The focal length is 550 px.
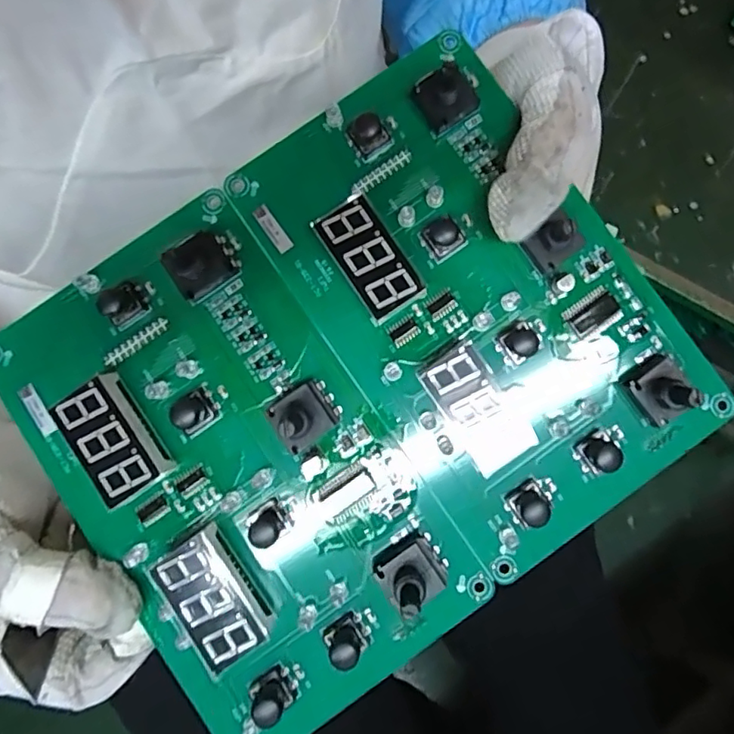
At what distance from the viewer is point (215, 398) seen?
0.628 ft

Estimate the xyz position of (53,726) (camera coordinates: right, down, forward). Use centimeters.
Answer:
(-41.0, 46.4, 83.1)

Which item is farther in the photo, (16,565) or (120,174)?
(120,174)

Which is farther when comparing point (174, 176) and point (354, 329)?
point (174, 176)

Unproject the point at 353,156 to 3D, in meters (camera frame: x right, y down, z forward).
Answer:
(-0.005, -0.074, 0.184)

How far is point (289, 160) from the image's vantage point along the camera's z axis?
186mm

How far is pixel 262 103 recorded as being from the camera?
215 millimetres

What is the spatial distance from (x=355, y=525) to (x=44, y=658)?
0.338 ft

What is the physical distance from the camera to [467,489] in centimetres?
18.8

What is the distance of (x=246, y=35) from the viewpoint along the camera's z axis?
19.1 cm

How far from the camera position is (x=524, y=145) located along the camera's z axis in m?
0.160

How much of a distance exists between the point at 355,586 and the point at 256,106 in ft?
0.602

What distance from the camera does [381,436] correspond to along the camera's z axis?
0.188 meters

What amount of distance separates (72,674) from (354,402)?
0.123 meters

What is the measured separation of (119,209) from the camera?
222 millimetres

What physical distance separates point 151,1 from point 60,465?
157 millimetres

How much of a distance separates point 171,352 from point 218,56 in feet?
0.356

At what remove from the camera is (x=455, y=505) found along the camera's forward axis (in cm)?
18.9

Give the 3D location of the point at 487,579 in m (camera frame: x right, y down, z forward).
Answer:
(0.040, 0.068, 0.190)

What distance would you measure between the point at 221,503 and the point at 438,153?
139 mm

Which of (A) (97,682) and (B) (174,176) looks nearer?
(A) (97,682)
